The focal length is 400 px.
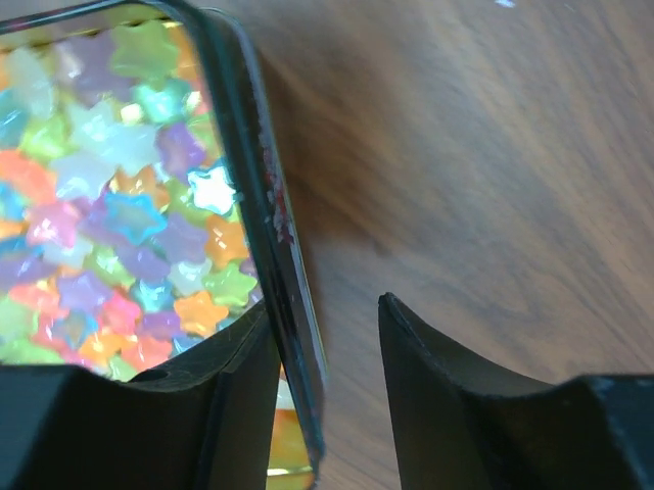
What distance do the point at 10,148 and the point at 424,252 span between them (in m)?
0.160

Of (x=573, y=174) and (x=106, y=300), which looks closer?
(x=573, y=174)

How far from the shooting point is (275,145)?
5.64 inches

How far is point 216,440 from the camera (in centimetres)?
6.3

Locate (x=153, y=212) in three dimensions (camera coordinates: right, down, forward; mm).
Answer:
(-69, -15, 153)

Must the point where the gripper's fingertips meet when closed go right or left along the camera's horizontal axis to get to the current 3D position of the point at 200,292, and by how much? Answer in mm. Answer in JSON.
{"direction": "left", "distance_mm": 55}

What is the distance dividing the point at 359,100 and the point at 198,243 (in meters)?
0.081

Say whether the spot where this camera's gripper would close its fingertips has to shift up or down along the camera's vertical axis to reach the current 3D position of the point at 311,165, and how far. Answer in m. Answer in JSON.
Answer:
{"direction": "up", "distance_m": 0.050}

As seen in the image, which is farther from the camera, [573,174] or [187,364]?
[573,174]

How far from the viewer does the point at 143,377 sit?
73 mm

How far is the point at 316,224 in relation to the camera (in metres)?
0.161

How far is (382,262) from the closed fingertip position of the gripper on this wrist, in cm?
3.1

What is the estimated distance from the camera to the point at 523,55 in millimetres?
131

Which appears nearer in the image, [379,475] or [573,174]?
[573,174]

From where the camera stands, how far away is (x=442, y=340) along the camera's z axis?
0.316ft

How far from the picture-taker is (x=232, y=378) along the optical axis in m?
0.072

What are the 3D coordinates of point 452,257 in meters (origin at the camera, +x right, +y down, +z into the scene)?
(0.048, 0.003, 0.166)

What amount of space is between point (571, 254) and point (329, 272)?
0.100m

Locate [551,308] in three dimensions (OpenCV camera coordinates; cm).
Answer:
(9.5, 2.5, 17.6)

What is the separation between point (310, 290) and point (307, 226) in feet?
0.101

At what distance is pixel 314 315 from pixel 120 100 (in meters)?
0.110

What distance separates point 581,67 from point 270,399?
0.145 metres

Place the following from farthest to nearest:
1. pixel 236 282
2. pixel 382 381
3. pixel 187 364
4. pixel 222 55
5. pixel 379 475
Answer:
pixel 379 475, pixel 382 381, pixel 236 282, pixel 222 55, pixel 187 364

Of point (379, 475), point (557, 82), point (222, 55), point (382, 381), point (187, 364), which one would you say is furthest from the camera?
point (379, 475)

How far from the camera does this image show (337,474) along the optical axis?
0.233 metres

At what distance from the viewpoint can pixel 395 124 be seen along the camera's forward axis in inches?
5.62

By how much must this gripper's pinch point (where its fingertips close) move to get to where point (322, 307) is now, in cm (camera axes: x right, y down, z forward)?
(-0.4, 0.7, 3.0)
